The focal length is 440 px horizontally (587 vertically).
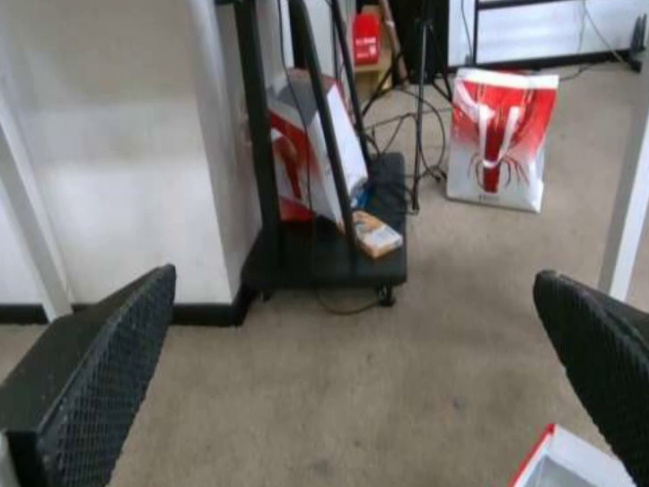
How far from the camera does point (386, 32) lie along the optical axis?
2.638m

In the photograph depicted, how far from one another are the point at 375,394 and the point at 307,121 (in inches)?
19.15

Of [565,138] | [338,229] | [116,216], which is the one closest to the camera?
[116,216]

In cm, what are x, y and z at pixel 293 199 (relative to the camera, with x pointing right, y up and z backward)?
(-8.8, 9.0, -122.8)

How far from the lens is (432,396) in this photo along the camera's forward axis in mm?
839

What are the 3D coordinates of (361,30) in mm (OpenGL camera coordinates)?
(194, 854, -2367)

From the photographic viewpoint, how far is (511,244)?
1223 mm

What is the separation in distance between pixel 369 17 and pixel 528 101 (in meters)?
1.325

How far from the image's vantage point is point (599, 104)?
2.069 metres

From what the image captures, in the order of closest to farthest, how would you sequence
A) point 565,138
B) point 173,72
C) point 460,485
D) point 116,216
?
1. point 460,485
2. point 173,72
3. point 116,216
4. point 565,138

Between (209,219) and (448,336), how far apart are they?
563mm

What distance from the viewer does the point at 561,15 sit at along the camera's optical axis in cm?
259.1

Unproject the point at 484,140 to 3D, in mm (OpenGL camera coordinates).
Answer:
(474, 229, -1315)

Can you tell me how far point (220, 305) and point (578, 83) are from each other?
2.198 m

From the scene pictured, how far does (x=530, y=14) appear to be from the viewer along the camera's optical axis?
8.562 feet

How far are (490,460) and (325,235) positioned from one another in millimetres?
609

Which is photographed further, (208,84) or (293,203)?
(293,203)

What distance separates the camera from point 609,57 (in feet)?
8.654

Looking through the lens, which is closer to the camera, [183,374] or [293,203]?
[183,374]

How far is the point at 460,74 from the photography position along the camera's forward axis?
134.5cm

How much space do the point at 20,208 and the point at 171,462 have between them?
54.8 cm

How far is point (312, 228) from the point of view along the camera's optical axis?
1.217 meters
